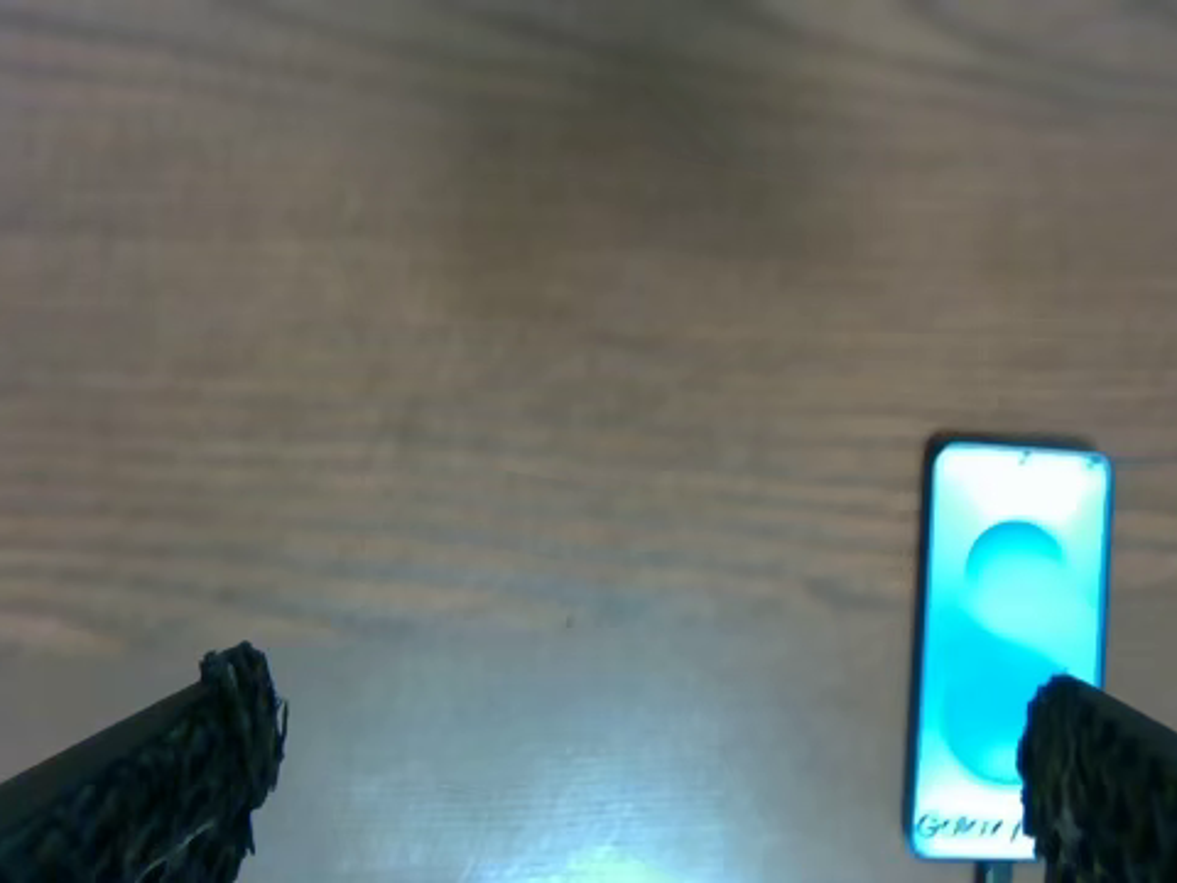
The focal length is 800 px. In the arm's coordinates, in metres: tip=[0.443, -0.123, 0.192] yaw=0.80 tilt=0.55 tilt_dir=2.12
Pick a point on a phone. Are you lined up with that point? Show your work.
Phone: pixel (1018, 491)
Going straight down, the gripper lands at: (564, 574)
Offset right in the picture ≈ 0.173 m
Offset up in the picture ≈ 0.031 m
Picture right, in the arm's axes = (cos(yaw), sin(yaw)) = (cos(0.80), sin(0.80)) = (0.697, 0.717)
Picture up, in the arm's axes = (-sin(yaw), cos(yaw)) = (-0.717, 0.697)
Move = offset right * picture right + offset up * picture up = 0.173 * (0.697, 0.717) + 0.031 * (-0.717, 0.697) = (0.098, 0.146) m
New position = tip + move = (0.443, -0.123) + (0.098, 0.146) = (0.541, 0.023) m
Distance to move = sqrt(0.098^2 + 0.146^2) = 0.176 m
Lined up (within 0.02 m)? 0.176 >= 0.02, so no
